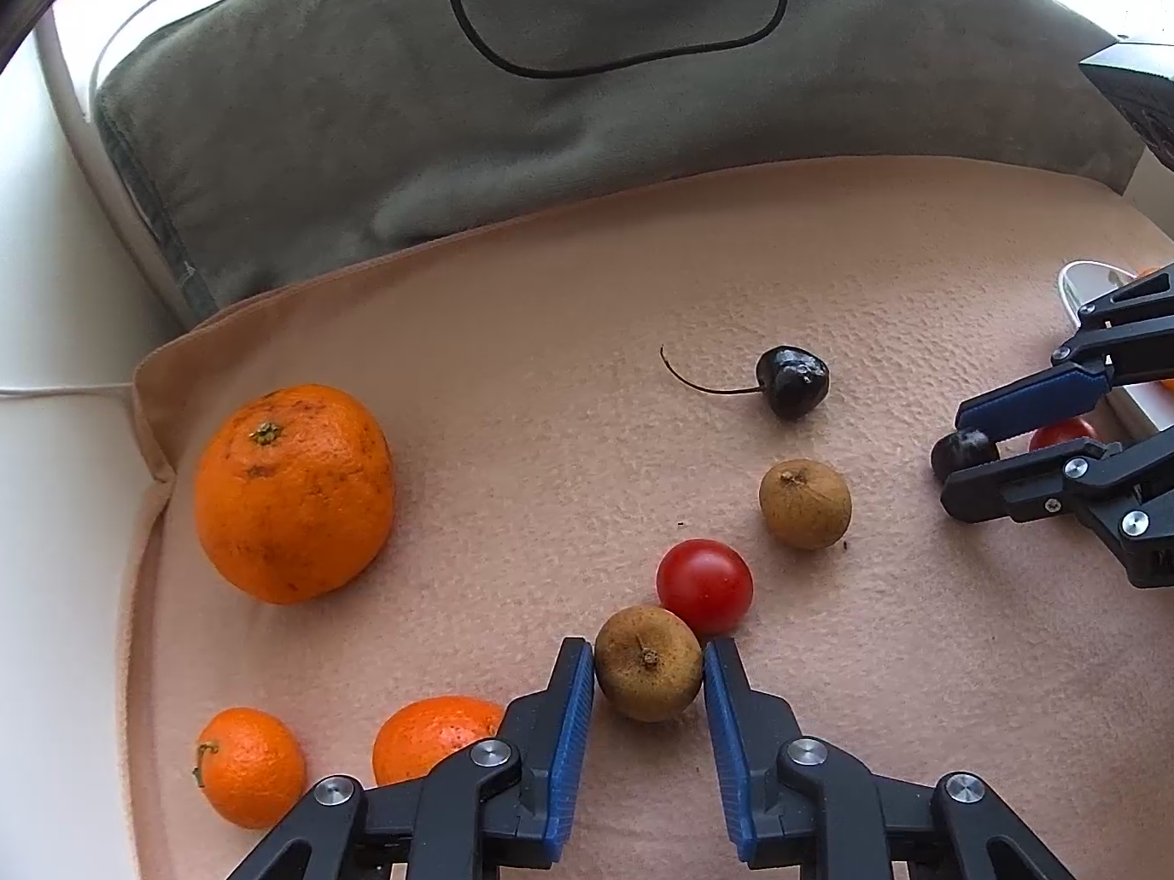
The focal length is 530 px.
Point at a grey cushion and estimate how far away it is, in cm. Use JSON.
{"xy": [404, 123], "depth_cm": 17.3}
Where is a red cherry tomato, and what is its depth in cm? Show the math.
Pixel: (704, 588)
Opposite edges: (669, 550), (743, 618)
Size in pixels = √((743 - 669)² + (618 - 550)²) = 100 px
Actual size ≈ 2.6 cm
Depth = focal length × actual size / size in pixels = 530 × 2.6 / 100 = 13.8 cm
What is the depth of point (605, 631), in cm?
12.2
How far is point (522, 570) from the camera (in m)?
0.151
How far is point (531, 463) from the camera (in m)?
0.169
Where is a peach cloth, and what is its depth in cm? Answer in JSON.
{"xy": [532, 276], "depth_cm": 21.6}
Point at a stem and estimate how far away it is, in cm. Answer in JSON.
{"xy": [709, 390], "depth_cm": 17.8}
